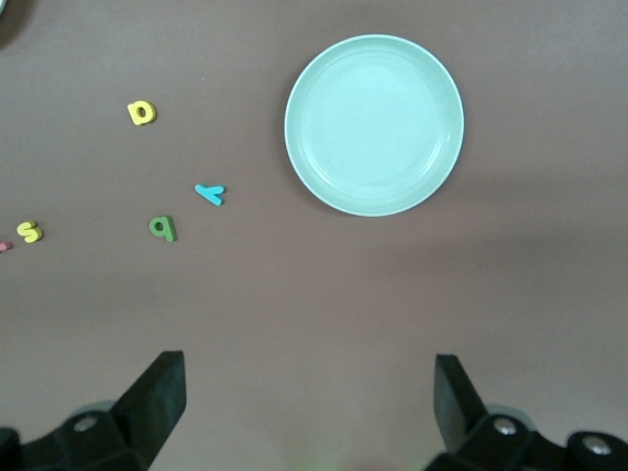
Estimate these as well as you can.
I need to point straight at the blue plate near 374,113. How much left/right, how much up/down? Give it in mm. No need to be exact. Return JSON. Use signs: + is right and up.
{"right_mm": 52, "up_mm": 129}

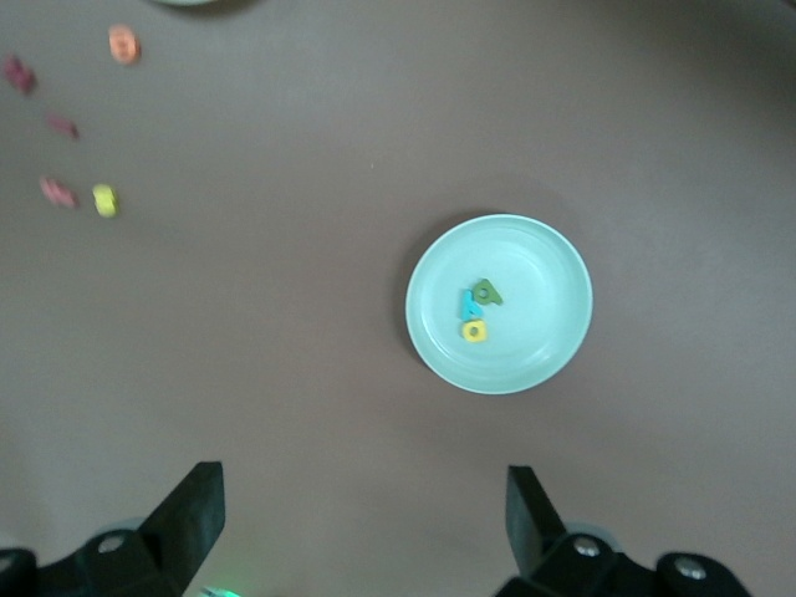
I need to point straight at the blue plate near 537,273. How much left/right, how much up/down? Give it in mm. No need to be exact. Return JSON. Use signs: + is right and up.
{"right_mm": 163, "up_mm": 47}

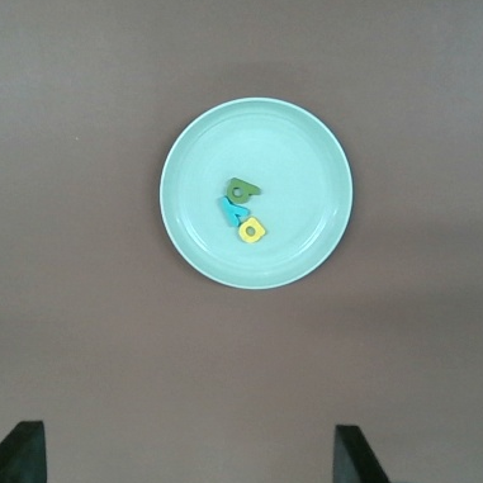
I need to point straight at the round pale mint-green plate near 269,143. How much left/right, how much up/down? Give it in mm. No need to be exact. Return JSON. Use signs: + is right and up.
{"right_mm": 59, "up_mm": 136}

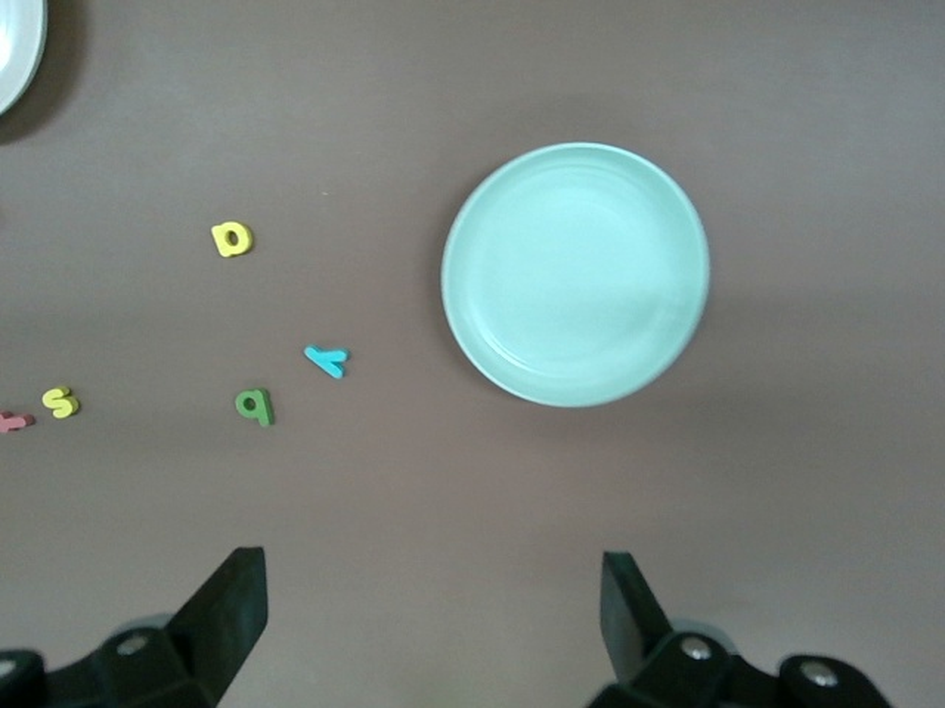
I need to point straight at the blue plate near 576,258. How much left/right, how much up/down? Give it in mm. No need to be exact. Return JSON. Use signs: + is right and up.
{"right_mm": 91, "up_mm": 102}

